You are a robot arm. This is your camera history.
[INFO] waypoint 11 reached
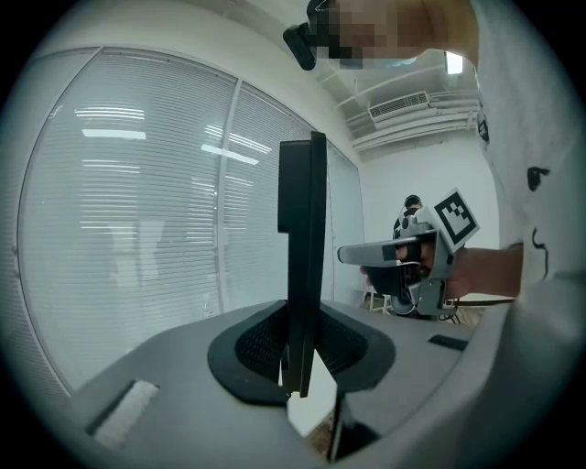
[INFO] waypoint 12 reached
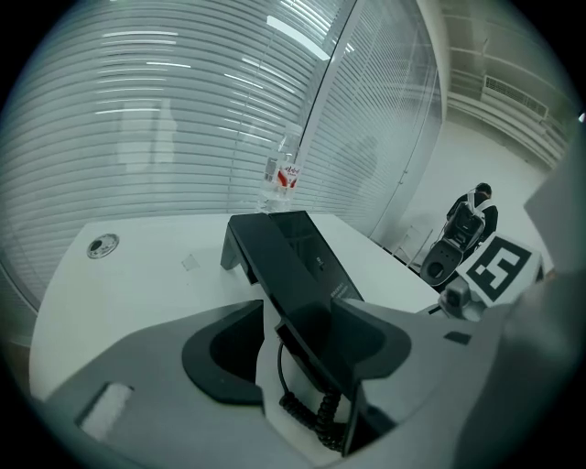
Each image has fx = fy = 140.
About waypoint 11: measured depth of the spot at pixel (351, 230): 1.735m
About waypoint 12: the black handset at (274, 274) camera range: 0.108m
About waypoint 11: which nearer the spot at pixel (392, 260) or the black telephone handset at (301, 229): The black telephone handset at (301, 229)
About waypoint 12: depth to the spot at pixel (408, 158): 0.865m
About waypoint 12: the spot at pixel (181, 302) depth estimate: 0.128m
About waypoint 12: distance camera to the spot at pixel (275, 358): 0.115m
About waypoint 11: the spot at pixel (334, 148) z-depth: 1.595m
